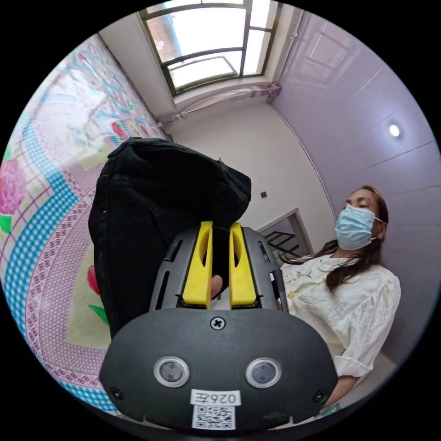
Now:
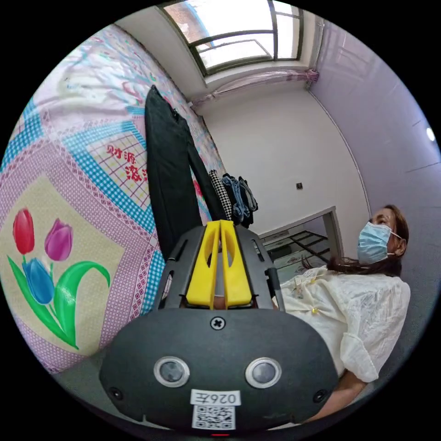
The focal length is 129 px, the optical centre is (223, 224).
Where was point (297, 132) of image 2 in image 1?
[259, 146]
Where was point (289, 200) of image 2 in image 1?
[255, 209]
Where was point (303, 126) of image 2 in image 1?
[264, 139]
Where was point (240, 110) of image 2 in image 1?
[206, 128]
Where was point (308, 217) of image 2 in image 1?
[273, 221]
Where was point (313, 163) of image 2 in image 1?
[274, 173]
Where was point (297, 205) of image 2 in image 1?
[263, 212]
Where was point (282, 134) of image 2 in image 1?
[245, 149]
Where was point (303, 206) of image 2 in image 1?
[268, 212]
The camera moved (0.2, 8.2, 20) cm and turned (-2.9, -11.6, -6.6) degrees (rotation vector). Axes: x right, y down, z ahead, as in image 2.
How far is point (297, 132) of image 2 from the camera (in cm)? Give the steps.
In image 1: (259, 146)
Lens distortion: too large to triangulate
Depth by eye ≈ 152.2 cm
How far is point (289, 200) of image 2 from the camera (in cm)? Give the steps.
In image 1: (255, 209)
Lens distortion: too large to triangulate
Depth by eye ≈ 174.5 cm
